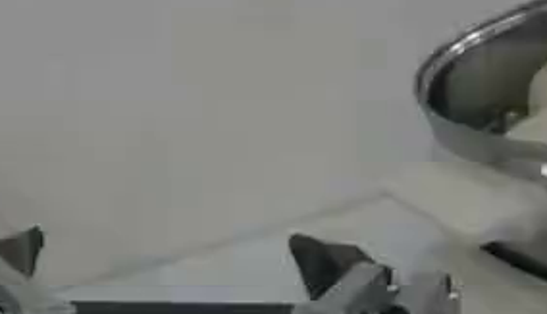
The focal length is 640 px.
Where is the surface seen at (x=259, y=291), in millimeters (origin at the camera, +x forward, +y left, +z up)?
(661, 18, -133)

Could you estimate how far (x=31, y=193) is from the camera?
0.723 m

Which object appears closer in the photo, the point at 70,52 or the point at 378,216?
the point at 70,52

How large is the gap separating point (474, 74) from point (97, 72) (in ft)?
1.283

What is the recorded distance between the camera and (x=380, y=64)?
0.717 meters

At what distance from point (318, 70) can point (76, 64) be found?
26.7 centimetres

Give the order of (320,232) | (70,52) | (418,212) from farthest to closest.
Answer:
(320,232), (70,52), (418,212)

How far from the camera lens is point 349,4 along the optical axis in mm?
690

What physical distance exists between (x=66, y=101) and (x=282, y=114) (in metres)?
0.243

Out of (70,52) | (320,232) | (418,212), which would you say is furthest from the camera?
(320,232)

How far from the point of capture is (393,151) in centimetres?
75.3

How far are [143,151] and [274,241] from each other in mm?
177

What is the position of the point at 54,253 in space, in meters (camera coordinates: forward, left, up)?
(0.750, 0.264, -0.118)

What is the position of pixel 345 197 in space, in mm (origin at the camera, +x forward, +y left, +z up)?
(765, -77, -44)

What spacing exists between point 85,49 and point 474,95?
400mm

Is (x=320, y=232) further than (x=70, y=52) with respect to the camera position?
Yes

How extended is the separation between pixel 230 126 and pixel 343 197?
15.4cm

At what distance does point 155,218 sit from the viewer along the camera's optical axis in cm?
75.0

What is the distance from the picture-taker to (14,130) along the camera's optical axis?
0.695m

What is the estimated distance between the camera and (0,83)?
67.5 cm

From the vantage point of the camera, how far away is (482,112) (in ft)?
1.600

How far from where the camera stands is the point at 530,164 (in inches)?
12.56

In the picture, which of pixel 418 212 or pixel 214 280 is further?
pixel 214 280
